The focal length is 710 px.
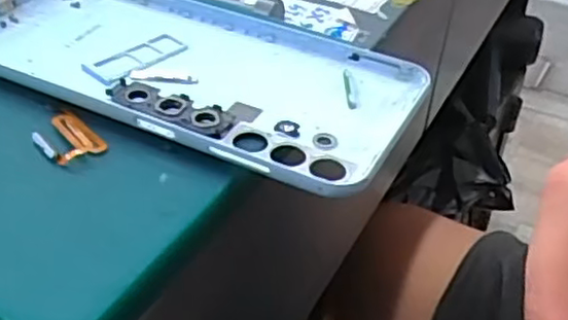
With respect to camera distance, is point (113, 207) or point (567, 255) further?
point (113, 207)

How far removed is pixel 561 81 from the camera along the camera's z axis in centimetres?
162.8

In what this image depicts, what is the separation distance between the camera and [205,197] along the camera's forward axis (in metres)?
0.205

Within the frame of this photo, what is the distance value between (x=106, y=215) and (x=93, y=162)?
0.85 inches

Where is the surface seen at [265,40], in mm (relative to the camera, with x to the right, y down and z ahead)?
(-7, -45, 269)

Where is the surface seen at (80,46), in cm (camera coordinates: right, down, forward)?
(-7.6, -4.2, 26.2)

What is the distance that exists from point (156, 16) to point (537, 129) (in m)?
1.314

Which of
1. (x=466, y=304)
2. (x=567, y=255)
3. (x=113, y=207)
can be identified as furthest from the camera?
(x=466, y=304)

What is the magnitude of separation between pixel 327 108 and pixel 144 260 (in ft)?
0.279

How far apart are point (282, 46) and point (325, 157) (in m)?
0.066

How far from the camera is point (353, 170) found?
8.39 inches

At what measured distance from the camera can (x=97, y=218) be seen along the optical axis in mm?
199

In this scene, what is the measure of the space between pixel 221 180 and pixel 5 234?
0.205 feet

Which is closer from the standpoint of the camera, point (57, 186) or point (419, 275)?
point (57, 186)

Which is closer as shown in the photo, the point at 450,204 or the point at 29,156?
the point at 29,156

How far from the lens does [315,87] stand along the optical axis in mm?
247

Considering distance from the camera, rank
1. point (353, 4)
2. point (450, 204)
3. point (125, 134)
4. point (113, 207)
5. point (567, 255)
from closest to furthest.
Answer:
point (567, 255) < point (113, 207) < point (125, 134) < point (353, 4) < point (450, 204)

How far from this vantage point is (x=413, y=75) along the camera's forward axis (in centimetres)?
25.2

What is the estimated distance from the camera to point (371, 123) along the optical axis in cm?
23.2

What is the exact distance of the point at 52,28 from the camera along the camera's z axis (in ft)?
0.891

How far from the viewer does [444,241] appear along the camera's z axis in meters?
0.588

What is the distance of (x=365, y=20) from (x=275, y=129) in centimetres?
11.8

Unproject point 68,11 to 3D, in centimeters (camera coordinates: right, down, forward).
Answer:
(-8.7, -6.0, 28.1)
